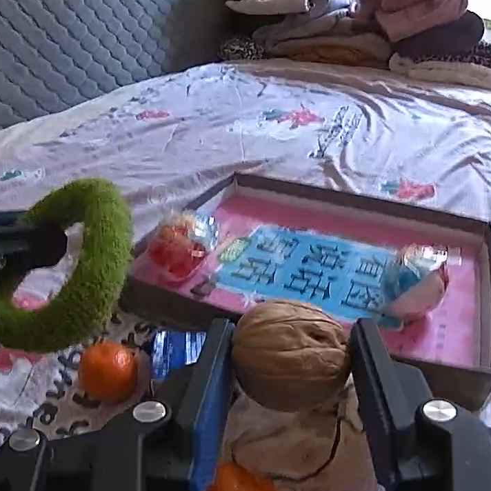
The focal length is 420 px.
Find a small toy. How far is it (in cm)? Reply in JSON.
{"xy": [416, 276], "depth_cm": 29.7}
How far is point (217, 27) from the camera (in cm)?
139.0
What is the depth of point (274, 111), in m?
0.782
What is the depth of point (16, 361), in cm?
25.1
